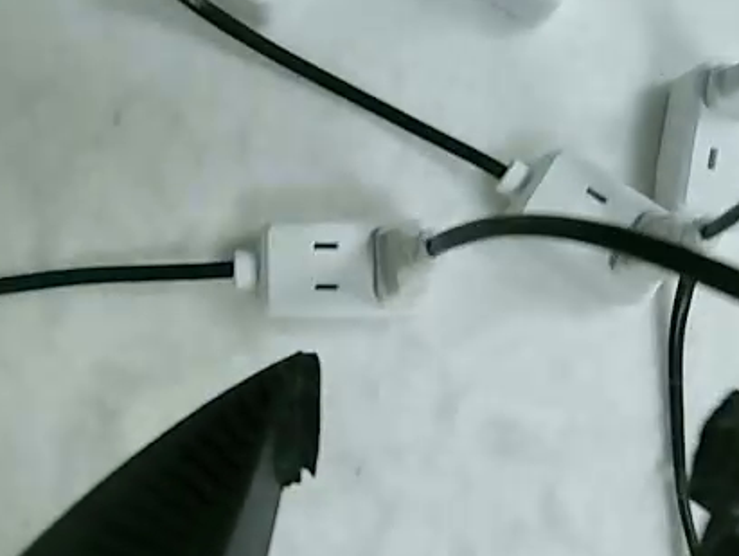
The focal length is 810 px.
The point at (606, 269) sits 0.26 m from the camera.
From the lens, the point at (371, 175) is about 0.26 m away.
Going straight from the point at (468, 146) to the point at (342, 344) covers 0.07 m.
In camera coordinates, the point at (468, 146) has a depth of 0.25 m.
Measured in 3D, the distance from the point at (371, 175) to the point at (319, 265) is 0.04 m.
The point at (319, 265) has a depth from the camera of 0.23 m.
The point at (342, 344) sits 0.25 m from the camera.
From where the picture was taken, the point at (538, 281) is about 0.26 m away.
